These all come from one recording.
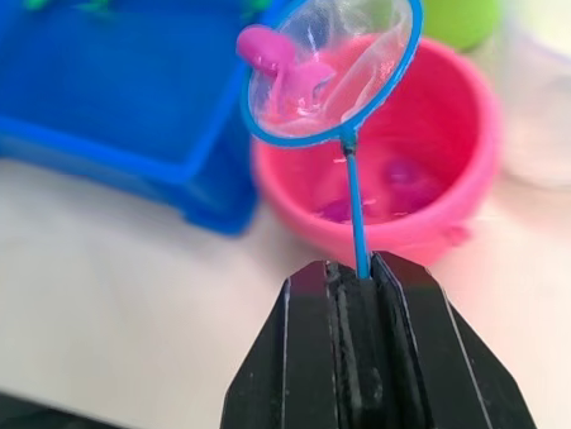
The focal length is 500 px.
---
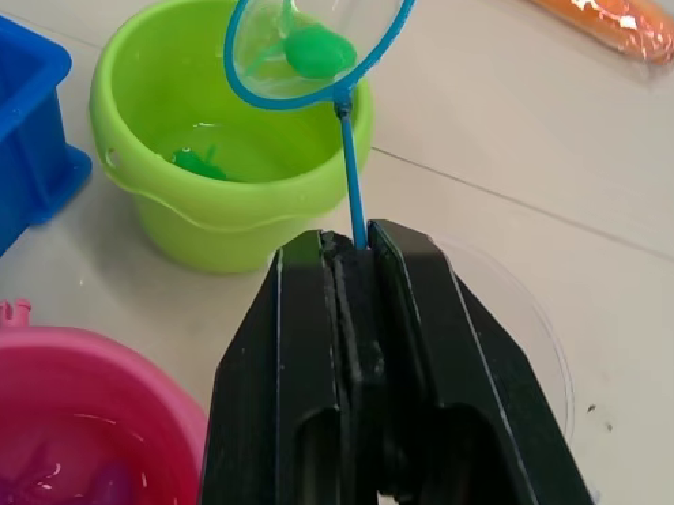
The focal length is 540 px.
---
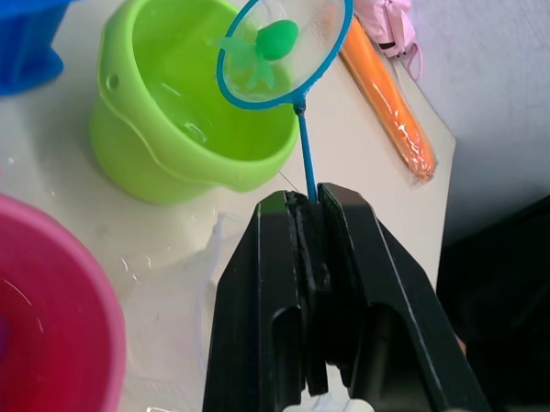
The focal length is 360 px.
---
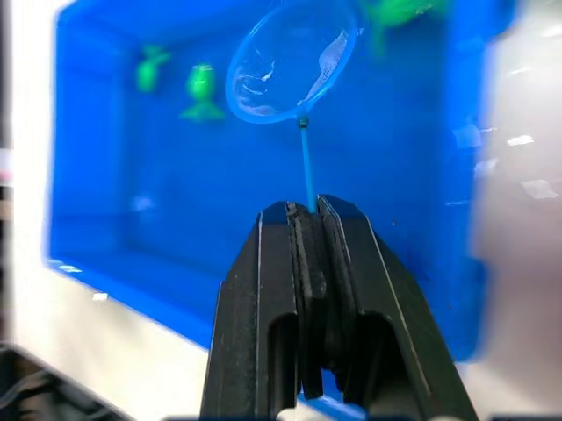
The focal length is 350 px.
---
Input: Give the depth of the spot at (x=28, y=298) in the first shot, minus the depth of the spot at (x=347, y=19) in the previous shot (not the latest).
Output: 19.9 centimetres
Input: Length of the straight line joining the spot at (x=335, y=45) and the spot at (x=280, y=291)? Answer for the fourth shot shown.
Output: 13.0 centimetres
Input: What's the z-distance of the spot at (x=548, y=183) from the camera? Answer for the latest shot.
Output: 13.3 centimetres
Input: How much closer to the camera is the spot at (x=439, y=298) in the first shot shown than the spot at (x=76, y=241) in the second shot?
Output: 19.3 centimetres
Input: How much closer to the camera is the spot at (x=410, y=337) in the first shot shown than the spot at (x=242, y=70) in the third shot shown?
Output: 11.1 centimetres
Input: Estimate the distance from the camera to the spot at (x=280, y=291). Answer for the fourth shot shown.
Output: 6.1 centimetres
